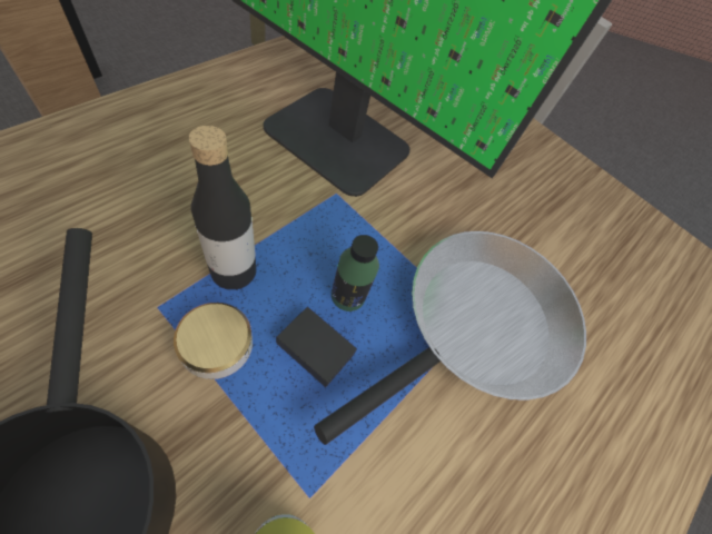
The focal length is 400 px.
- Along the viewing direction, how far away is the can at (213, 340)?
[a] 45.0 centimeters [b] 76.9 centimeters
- a
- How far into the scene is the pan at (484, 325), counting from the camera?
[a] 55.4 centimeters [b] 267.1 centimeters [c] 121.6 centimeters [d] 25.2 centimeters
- a
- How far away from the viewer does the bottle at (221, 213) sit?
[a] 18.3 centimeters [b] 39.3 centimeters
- b
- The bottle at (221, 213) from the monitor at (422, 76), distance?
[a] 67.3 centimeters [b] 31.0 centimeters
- b
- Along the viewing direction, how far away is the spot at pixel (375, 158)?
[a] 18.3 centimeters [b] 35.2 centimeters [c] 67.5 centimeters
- c
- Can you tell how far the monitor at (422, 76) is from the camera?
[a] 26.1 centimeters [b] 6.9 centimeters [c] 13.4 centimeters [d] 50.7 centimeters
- d
